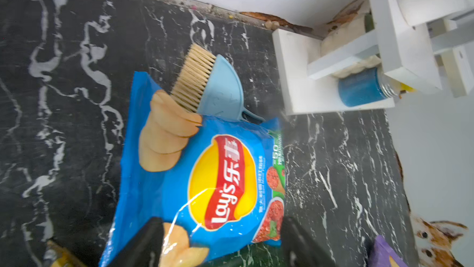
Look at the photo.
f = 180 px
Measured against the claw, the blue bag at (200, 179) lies left.
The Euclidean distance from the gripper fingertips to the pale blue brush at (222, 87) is 193mm.
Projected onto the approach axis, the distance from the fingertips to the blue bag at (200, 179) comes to 43mm.
